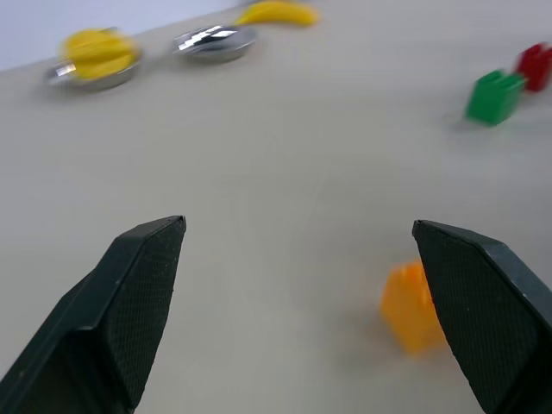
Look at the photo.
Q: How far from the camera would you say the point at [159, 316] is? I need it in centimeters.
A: 8.0 cm
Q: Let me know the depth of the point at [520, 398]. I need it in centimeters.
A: 6.2 cm
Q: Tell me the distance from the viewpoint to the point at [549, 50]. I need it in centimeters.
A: 34.7 cm
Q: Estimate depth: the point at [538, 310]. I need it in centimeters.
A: 5.9 cm
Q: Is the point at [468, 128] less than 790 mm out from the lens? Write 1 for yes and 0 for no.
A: 1
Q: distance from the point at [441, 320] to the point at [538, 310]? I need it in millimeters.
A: 29 mm
